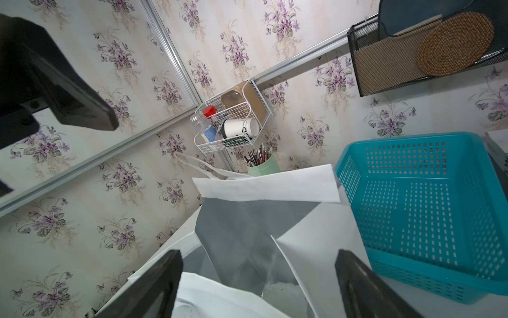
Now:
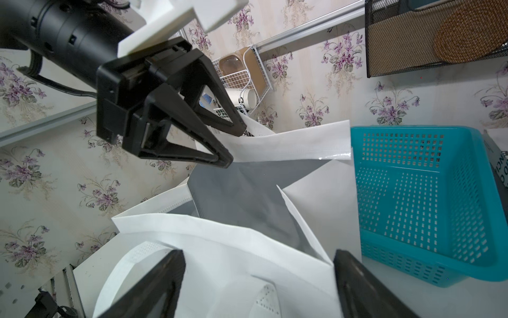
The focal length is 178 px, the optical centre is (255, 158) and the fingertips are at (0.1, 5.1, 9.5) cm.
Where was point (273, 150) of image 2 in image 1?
[267, 191]
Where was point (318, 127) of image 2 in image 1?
[304, 170]
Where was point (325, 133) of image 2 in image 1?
[311, 176]
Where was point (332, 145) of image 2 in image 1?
[319, 188]
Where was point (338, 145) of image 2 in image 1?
[324, 188]
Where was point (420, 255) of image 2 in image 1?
[437, 273]
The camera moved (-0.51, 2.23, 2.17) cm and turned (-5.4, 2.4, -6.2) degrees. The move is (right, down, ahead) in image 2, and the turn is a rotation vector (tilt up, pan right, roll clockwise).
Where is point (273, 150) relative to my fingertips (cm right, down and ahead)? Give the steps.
Match in image 1: (267, 191)
Lens distortion: small, but non-square pixels can throw off triangulation
Depth ≈ 18.7 cm
Right of the camera = (x - centre x) × depth / focal length = (273 - 255) × 18.7 / 178 = 1.9 cm
Down from the camera = (y - centre y) × depth / focal length = (150 - 158) × 18.7 / 178 = -0.8 cm
Offset = (right, down, depth) - fingertips = (1.9, -0.8, 18.7) - (0.1, 5.1, 9.5) = (1.8, -5.9, 9.2) cm
Between the fingers? no
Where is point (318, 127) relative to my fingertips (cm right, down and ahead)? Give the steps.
Match in image 1: (304, 170)
Lens distortion: small, but non-square pixels can throw off triangulation
Depth ≈ 15.2 cm
Right of the camera ≈ 5.4 cm
Down from the camera ≈ -2.4 cm
Offset = (right, down, depth) - fingertips = (5.4, -2.4, 15.2) - (0.1, 5.1, 9.5) = (5.3, -7.5, 5.7) cm
Between the fingers? no
